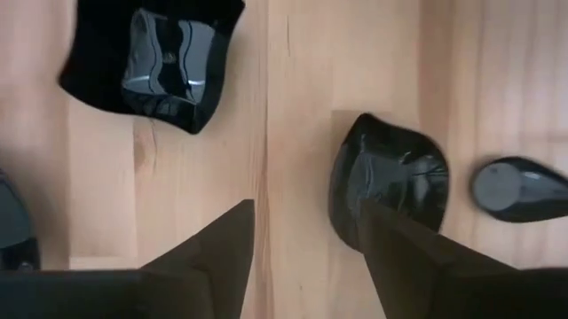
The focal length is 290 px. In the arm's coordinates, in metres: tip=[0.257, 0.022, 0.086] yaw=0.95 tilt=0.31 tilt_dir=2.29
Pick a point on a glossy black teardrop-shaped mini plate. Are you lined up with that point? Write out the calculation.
Glossy black teardrop-shaped mini plate: at (391, 172)
Going straight down, the gripper lands at: (286, 179)
Gap right in the picture ≈ 0.064 m
Gap up in the picture ≈ 0.008 m
Picture right, in the arm's axes = (cos(yaw), sin(yaw)) = (cos(0.95), sin(0.95)) = (0.582, 0.813)
Picture up, in the arm's axes = (-sin(yaw), cos(yaw)) = (-0.813, 0.582)
Move = gap right · picture right + gap up · picture up = 0.064 · (0.582, 0.813) + 0.008 · (-0.813, 0.582) = (0.031, 0.057) m
Target = tip + move = (0.257, 0.022) + (0.031, 0.057) = (0.288, 0.079) m
Length of the move = √(0.031² + 0.057²) = 0.065 m
Lined up (within 0.02 m)? 0.065 ≥ 0.02, so no
